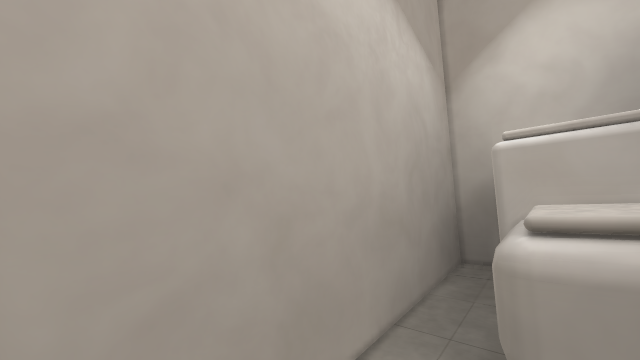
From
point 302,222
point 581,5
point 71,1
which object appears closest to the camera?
point 71,1

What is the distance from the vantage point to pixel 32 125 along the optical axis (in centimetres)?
44.3

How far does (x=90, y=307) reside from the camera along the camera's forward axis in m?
0.478

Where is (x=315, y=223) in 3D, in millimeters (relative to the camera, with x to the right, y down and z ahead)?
(-15, 150, 941)

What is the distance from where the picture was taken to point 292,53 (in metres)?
0.925

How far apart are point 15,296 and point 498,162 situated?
5.517 ft

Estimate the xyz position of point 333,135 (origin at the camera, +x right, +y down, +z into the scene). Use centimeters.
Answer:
(5.3, -17.3, 106.3)

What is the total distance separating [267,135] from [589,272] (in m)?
0.930

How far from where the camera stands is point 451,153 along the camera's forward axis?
230.1 cm

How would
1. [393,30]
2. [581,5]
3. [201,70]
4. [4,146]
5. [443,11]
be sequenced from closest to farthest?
[4,146]
[201,70]
[393,30]
[581,5]
[443,11]

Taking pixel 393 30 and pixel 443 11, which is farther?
pixel 443 11

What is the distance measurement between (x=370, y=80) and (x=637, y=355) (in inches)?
48.65

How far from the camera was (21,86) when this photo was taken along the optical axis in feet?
1.435

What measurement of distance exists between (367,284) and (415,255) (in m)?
0.533

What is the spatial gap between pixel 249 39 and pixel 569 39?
2201mm

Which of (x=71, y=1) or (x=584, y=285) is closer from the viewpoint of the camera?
(x=71, y=1)

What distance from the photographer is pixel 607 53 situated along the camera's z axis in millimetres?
1710

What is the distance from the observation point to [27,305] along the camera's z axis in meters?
0.423

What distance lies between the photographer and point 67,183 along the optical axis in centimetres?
46.9

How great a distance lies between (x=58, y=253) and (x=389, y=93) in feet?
4.715

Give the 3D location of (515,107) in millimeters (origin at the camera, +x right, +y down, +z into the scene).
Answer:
(1442, -535, 2015)

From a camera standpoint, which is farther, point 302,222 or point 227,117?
point 302,222

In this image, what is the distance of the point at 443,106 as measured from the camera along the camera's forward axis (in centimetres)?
225.2
